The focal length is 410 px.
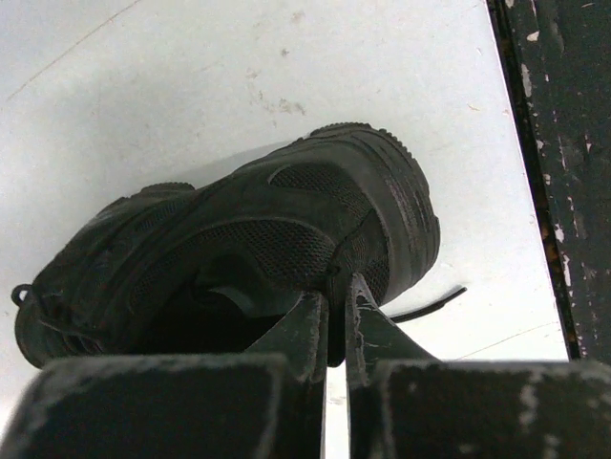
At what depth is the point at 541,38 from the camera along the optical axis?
0.161m

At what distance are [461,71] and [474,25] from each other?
0.019 metres

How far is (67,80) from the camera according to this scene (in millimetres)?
256

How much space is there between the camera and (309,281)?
0.151 meters

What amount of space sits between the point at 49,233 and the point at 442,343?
299 mm

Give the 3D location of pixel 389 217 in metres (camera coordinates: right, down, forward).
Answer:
(0.038, -0.005, 0.183)

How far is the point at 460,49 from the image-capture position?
17.5cm

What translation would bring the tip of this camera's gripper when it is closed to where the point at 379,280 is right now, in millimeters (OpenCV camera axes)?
(20, 5, 31)

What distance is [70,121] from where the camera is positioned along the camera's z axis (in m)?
0.270

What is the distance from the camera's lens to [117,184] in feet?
0.923

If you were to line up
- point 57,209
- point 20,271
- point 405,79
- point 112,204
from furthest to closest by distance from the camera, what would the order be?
point 20,271
point 57,209
point 112,204
point 405,79

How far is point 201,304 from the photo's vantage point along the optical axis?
0.180m

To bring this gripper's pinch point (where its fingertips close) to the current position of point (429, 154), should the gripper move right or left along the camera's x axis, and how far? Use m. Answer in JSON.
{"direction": "right", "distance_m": 0.050}

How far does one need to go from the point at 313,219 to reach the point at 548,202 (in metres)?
0.121

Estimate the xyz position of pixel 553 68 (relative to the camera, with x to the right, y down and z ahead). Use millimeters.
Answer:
(105, -69, 164)

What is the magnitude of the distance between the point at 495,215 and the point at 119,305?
183 millimetres

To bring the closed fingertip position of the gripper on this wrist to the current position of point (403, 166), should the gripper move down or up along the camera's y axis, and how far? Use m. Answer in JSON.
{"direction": "up", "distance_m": 0.049}

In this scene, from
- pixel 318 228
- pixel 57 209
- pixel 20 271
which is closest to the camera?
pixel 318 228

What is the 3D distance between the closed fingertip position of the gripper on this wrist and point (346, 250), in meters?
0.013

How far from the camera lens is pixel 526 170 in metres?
0.189

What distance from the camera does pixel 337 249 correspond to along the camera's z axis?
153 mm

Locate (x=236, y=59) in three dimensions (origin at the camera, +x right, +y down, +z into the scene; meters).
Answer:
(-0.035, -0.086, 0.213)

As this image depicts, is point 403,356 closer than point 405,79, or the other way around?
point 403,356

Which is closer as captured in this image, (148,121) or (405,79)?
(405,79)

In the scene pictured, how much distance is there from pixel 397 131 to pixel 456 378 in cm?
18.3

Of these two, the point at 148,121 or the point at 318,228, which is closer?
the point at 318,228

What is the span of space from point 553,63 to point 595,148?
43 millimetres
